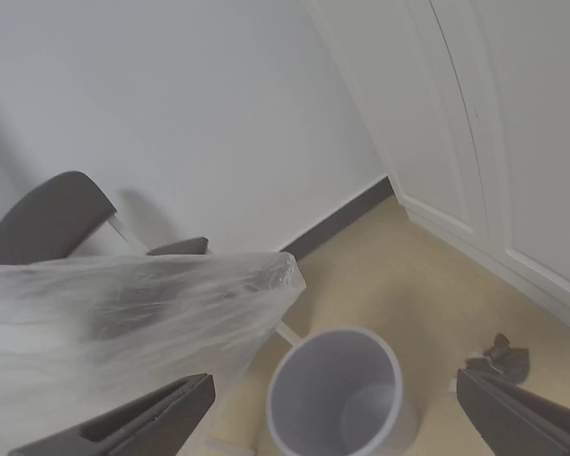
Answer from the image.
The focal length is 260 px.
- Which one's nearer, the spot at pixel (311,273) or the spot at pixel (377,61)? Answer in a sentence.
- The spot at pixel (377,61) is closest.
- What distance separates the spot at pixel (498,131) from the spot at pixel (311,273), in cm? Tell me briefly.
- Around 77.9cm, point to point.
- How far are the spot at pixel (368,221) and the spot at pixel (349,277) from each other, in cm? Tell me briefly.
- Roughly 29.4cm in a straight line.
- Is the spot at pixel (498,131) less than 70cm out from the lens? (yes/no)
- yes
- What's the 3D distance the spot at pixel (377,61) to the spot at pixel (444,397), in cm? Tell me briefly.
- roughly 71.0cm
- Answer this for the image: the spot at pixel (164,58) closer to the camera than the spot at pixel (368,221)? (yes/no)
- yes
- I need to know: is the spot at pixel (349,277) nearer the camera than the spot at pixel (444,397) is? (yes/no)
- no
